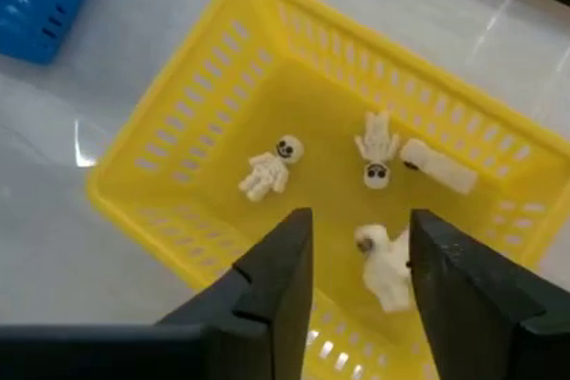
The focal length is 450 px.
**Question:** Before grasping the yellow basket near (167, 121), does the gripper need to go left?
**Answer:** yep

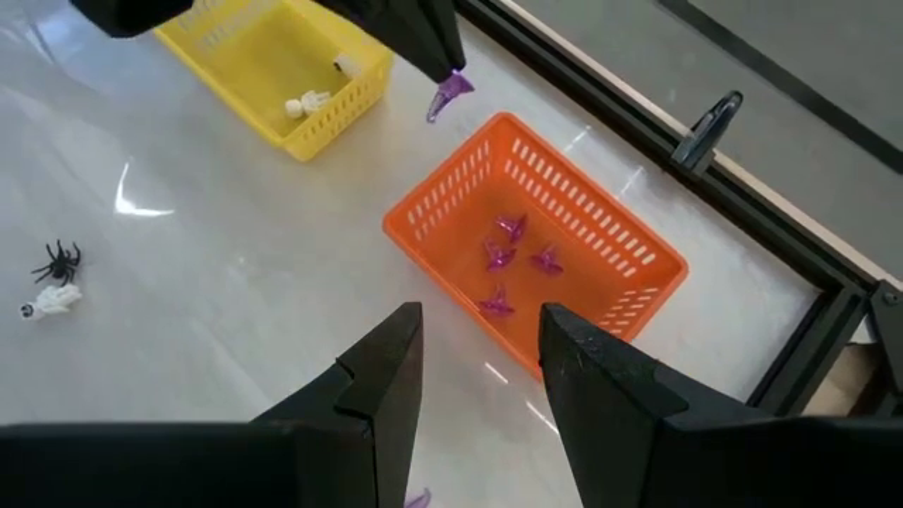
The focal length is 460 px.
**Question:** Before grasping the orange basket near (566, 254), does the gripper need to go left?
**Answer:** nope

